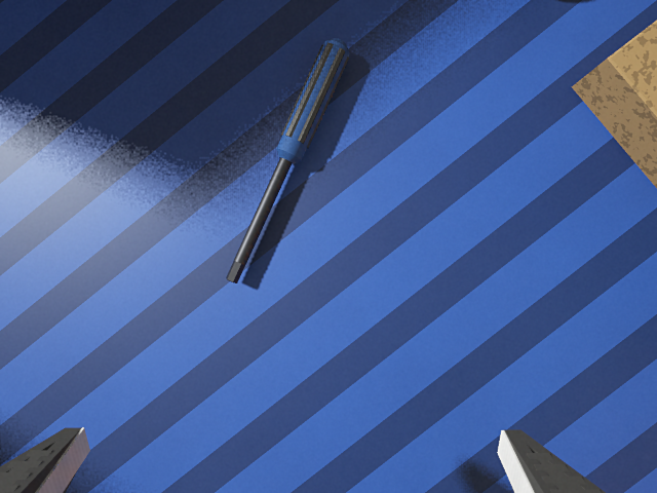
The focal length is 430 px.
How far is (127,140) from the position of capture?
0.222 metres

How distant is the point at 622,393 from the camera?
202 millimetres

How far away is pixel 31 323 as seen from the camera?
0.221 metres

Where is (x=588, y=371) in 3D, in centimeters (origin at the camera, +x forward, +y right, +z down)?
(20.4, 12.3, 5.9)

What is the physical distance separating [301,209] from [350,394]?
95 millimetres

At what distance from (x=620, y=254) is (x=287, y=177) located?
165mm

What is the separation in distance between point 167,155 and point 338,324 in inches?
4.80

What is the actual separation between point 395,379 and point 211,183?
0.439 ft

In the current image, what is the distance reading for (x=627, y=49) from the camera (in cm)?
17.8

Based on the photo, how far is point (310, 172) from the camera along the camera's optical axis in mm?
215

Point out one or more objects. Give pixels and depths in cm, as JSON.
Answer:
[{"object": "screwdriver", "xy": [296, 138], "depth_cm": 20.3}]

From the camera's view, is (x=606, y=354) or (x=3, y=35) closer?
(x=606, y=354)

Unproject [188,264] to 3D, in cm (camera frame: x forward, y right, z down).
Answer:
(21.7, -7.1, 0.9)

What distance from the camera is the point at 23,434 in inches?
8.65

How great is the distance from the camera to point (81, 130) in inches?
8.80

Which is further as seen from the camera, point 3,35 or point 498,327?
point 3,35

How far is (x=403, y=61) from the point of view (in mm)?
214
